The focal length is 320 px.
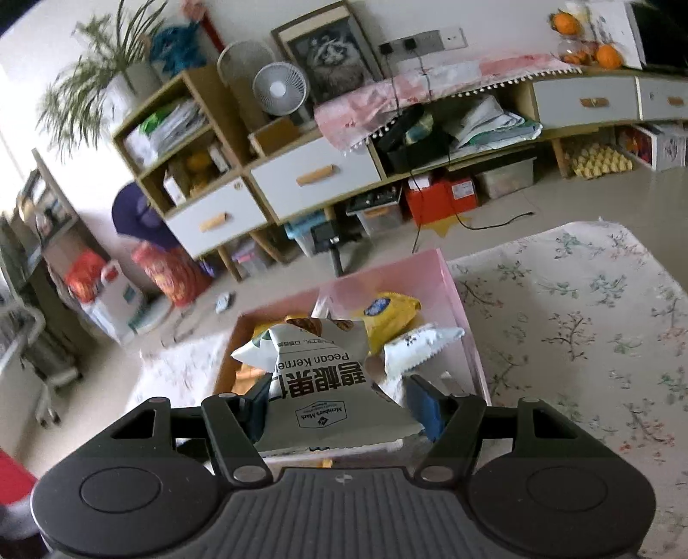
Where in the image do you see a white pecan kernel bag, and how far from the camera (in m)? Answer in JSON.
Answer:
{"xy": [327, 387], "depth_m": 0.120}

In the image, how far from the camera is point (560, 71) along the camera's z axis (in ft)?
1.913

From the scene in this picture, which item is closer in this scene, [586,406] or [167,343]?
[586,406]

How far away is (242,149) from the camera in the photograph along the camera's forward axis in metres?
0.899

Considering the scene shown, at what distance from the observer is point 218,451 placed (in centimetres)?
6.2

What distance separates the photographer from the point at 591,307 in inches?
9.13

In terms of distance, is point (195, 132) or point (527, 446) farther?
point (195, 132)

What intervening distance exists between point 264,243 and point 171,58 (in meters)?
0.804

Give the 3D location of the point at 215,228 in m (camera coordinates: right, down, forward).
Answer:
(-0.448, -0.264, 1.022)

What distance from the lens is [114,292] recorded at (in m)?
1.294

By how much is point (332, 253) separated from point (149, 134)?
74.4 centimetres

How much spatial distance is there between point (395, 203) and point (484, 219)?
0.926 ft

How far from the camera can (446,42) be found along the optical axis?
78.7cm

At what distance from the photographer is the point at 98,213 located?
125.7 centimetres

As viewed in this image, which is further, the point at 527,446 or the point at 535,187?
the point at 535,187

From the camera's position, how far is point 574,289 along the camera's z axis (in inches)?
10.02

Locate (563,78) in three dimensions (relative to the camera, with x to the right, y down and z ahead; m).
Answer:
(0.647, -0.669, 0.599)

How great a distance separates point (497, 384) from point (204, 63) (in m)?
1.233
